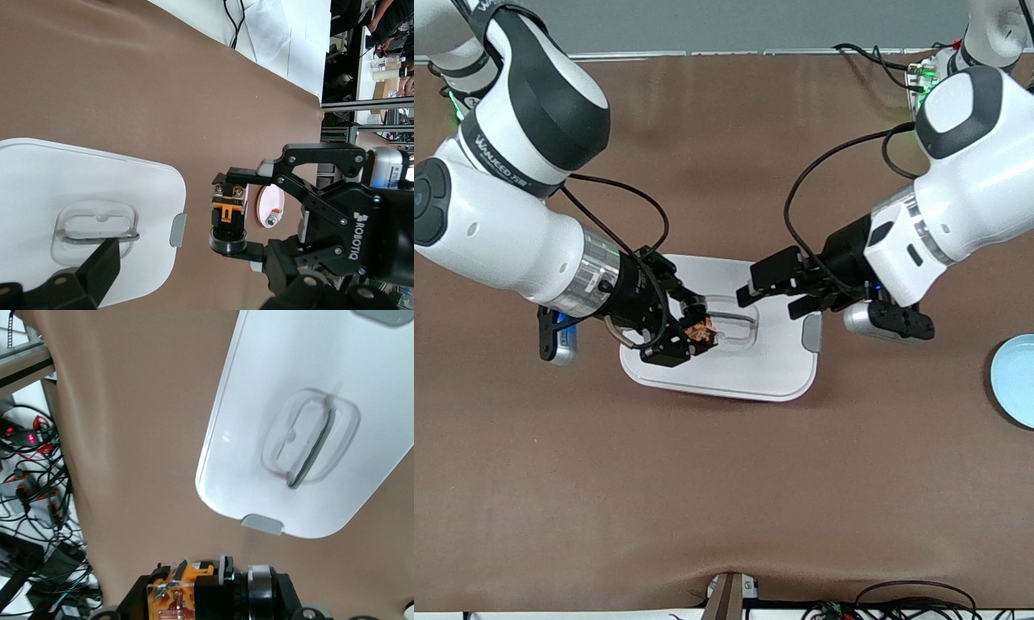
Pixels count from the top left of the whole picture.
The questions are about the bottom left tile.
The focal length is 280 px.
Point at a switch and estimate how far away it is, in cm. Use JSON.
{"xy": [28, 439], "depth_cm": 55.8}
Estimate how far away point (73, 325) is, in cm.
42.2
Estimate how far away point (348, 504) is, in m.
0.390
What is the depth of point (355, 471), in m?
0.357
